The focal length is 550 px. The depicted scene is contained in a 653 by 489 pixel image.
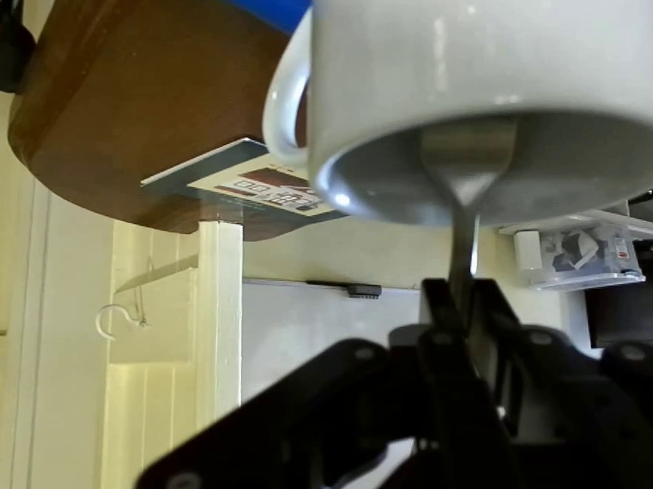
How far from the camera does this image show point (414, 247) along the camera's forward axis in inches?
93.71

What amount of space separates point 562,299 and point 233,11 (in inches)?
120.23

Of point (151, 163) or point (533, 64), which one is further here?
point (151, 163)

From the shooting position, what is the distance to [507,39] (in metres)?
0.09

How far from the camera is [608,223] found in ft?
8.22

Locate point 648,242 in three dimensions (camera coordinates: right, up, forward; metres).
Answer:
(1.772, 0.011, 2.951)

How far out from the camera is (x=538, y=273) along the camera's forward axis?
8.534 feet

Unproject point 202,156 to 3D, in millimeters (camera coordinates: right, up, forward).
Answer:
(-81, 58, 372)

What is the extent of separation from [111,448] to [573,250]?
2.30 metres

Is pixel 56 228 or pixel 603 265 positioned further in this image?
pixel 603 265

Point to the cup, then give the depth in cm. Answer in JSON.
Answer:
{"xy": [497, 59], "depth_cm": 9.2}

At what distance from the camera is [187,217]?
53.0 centimetres

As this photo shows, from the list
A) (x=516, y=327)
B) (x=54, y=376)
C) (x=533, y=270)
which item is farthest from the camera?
(x=533, y=270)

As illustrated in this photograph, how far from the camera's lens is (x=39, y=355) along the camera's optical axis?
1460 millimetres

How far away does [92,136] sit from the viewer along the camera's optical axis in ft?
1.13

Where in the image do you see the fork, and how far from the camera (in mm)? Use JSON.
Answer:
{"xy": [464, 239], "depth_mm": 153}

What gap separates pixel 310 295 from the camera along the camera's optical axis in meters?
2.05

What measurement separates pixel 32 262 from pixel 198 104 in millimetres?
1401

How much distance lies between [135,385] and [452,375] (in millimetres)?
641
